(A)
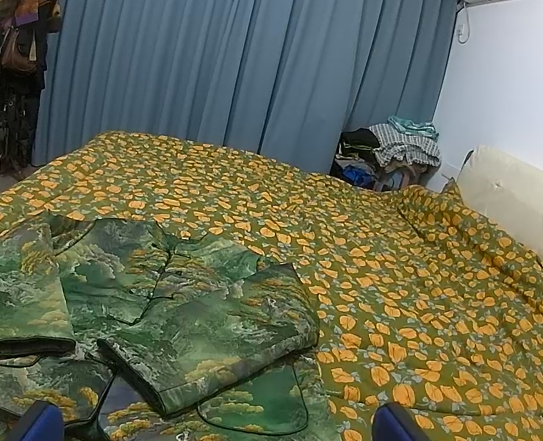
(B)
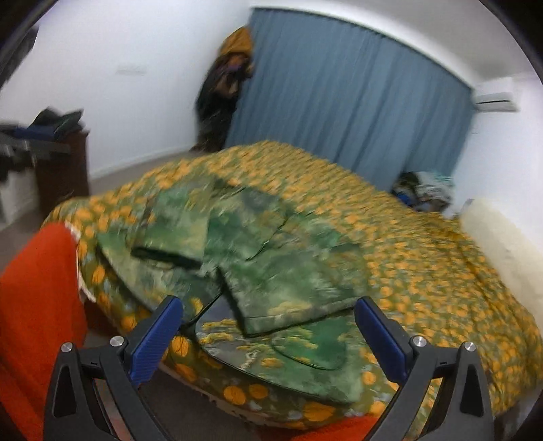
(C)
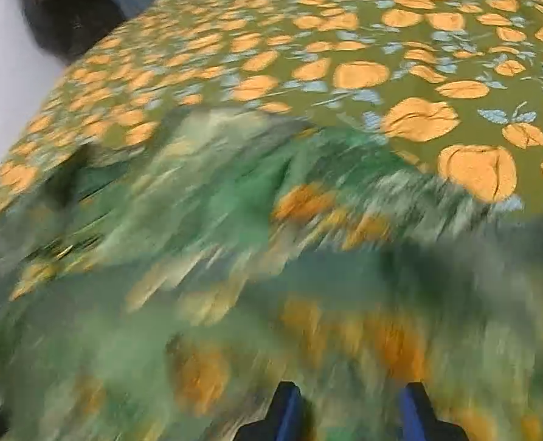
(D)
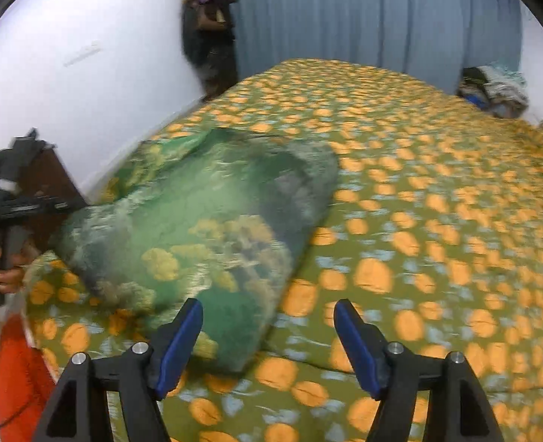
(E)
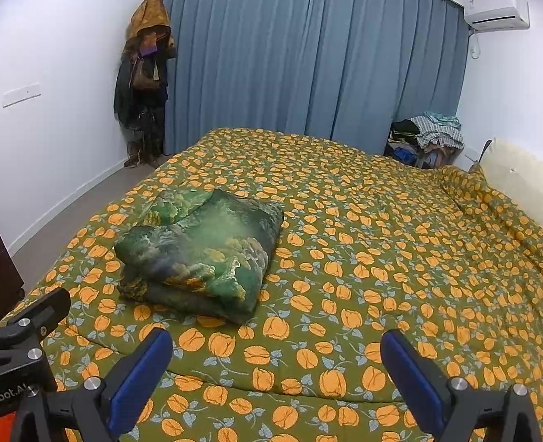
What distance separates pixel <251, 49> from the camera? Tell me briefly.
2018 mm.

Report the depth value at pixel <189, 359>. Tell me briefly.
About 339 mm.

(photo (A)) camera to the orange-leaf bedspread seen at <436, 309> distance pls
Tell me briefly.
950 mm.

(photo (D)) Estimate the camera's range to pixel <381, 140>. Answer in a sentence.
The camera is 498 mm from pixel <381, 140>.

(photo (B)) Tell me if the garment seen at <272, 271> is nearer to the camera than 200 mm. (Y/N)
N

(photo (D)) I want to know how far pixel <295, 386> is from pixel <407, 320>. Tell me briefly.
~151 mm

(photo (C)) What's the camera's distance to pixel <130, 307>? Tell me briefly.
About 155 mm from the camera.

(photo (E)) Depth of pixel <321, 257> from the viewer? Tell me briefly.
Maybe 621 mm.

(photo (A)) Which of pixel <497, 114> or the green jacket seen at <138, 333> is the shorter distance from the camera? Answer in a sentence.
The green jacket seen at <138, 333> is in front.

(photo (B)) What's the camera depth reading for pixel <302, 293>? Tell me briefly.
Maybe 374 mm.

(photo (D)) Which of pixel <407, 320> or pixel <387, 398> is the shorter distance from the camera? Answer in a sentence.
The nearer one is pixel <387, 398>.

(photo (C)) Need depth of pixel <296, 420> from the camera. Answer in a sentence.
It's roughly 89 mm from the lens.

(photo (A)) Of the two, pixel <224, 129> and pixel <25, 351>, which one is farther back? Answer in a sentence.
Pixel <224, 129> is deeper.

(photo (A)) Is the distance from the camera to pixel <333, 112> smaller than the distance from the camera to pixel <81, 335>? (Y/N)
N

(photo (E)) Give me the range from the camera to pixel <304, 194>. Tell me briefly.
Looks like 927 mm.

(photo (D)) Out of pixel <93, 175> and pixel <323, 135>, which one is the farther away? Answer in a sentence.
Pixel <93, 175> lies farther out.

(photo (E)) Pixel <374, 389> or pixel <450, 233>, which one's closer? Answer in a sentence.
Pixel <374, 389> is the nearer one.

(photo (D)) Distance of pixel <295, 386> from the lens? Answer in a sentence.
It's about 180 mm away.

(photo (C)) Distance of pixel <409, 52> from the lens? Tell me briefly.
Roughly 315 mm from the viewpoint.

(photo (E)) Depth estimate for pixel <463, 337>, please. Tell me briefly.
420 mm, roughly.

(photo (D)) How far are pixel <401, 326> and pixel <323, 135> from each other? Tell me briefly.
About 438 mm, straight-line.

